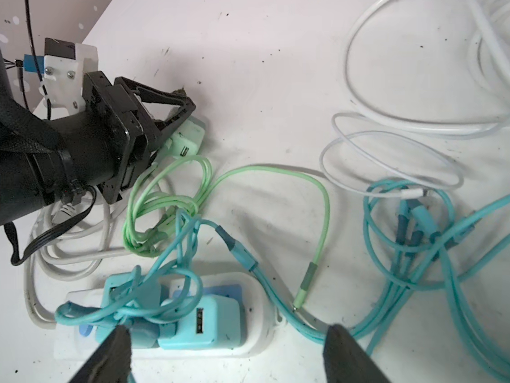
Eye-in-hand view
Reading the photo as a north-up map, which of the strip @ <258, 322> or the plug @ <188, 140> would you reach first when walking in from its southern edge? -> the strip
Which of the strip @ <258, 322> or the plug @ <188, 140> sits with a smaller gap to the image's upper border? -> the plug
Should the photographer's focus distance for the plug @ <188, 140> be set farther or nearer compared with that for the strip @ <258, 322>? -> farther
